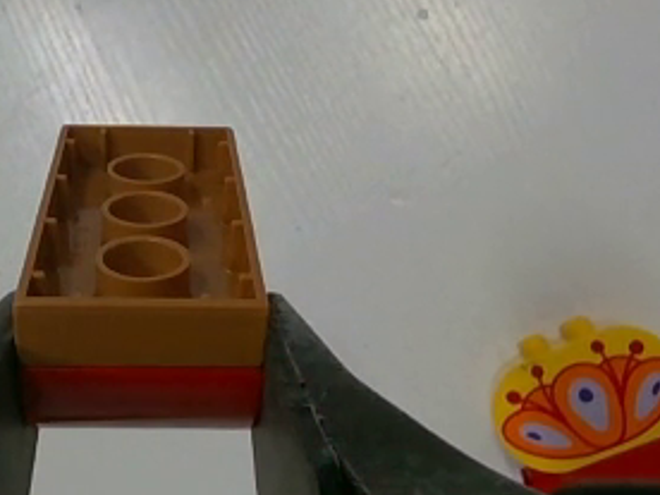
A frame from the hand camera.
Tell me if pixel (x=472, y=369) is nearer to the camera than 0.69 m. Yes
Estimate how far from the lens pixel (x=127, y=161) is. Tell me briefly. Estimated at 0.157 m.
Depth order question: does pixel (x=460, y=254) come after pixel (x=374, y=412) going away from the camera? Yes
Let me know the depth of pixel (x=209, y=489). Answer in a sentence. The camera is 0.381 m from pixel (x=209, y=489).
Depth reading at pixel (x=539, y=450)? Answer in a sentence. The depth is 0.332 m.
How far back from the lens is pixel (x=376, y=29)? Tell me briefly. 0.373 m or so.
